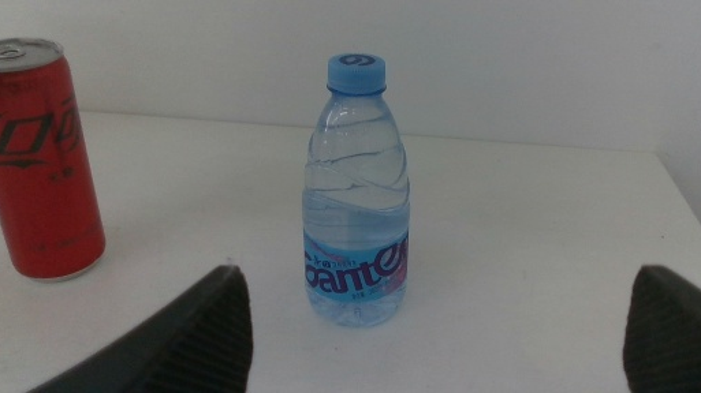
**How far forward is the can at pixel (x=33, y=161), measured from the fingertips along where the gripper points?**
Roughly 9.5 inches.

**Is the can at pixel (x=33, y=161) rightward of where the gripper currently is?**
no

